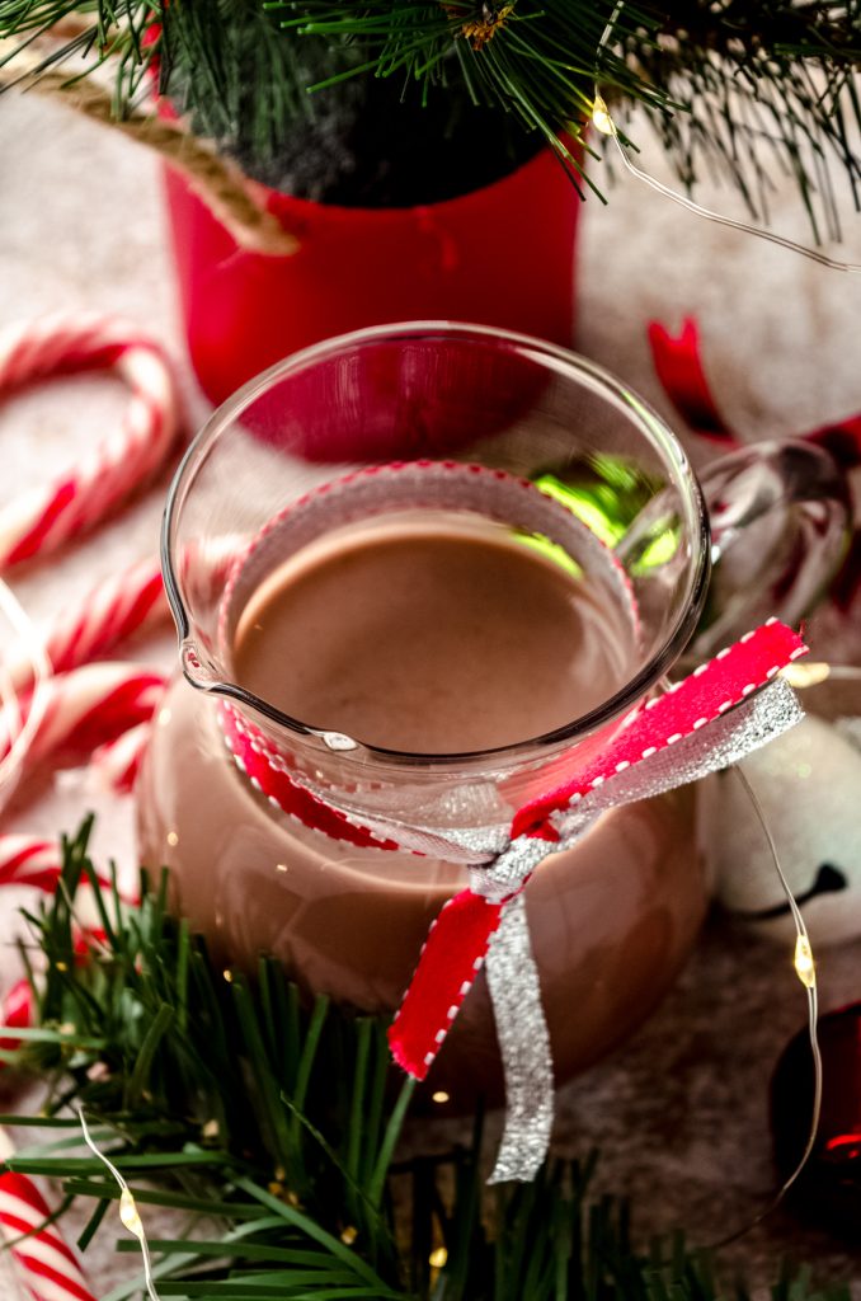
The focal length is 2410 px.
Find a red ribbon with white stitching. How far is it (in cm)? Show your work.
Position in the image: (535, 834)
Edge pixels: (390, 1029), (781, 624)
Size in the image = sqrt((781 - 390)^2 + (1029 - 624)^2) = 563 px
True size ≈ 8.0 cm
Distance = focal length * true size / size in the image = 2410 * 8.0 / 563 = 34.2 cm
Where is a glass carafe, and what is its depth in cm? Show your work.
Position in the image: (405, 474)
Edge pixels: (424, 324), (450, 1104)
Size in the image = sqrt((450 - 424)^2 + (1104 - 324)^2) = 780 px
True size ≈ 12.1 cm
Distance = focal length * true size / size in the image = 2410 * 12.1 / 780 = 37.4 cm
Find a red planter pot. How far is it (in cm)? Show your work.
Position in the image: (376, 269)
Edge pixels: (180, 296), (572, 242)
Size in the image = sqrt((572 - 180)^2 + (296 - 242)^2) = 396 px
True size ≈ 7.3 cm
Distance = focal length * true size / size in the image = 2410 * 7.3 / 396 = 44.4 cm
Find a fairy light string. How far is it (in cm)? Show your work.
Position in the image: (810, 990)
Edge pixels: (740, 768), (775, 1208)
Size in the image = sqrt((775 - 740)^2 + (1208 - 768)^2) = 441 px
True size ≈ 6.6 cm
Distance = focal length * true size / size in the image = 2410 * 6.6 / 441 = 36.1 cm
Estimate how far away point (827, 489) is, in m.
0.433
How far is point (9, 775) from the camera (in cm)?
43.9
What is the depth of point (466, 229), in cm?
42.9
